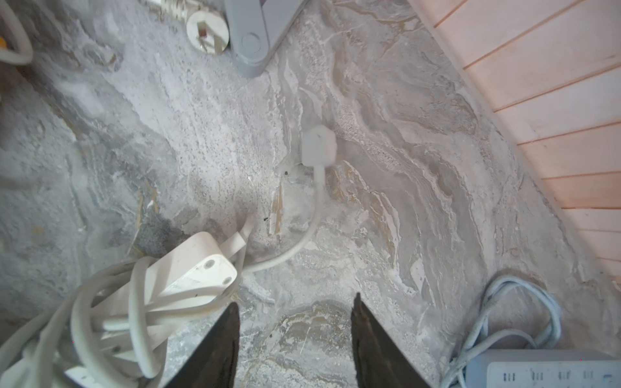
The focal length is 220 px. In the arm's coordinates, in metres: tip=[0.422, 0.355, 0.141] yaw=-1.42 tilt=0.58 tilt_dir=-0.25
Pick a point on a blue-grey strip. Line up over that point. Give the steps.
Blue-grey strip: at (544, 370)
Going straight down, the gripper lands at: (267, 254)
Error right in the picture ≈ 0.320 m
Error up in the picture ≈ -0.129 m
Picture right, in the arm's axes = (cos(yaw), sin(yaw)) = (cos(-1.42), sin(-1.42)) = (0.150, -0.989)
Picture up, in the arm's axes = (-sin(yaw), cos(yaw)) = (0.989, 0.150)
Move = error right · picture right + error up · picture up = 0.320 · (0.150, -0.989) + (-0.129) · (0.989, 0.150) = (-0.080, -0.336) m
Target = tip + move = (0.422, 0.355) + (-0.080, -0.336) = (0.342, 0.019) m
Distance to move = √((-0.080)² + (-0.336)²) = 0.345 m
Lined up before moving (within 0.02 m)? 0.345 ≥ 0.02, so no
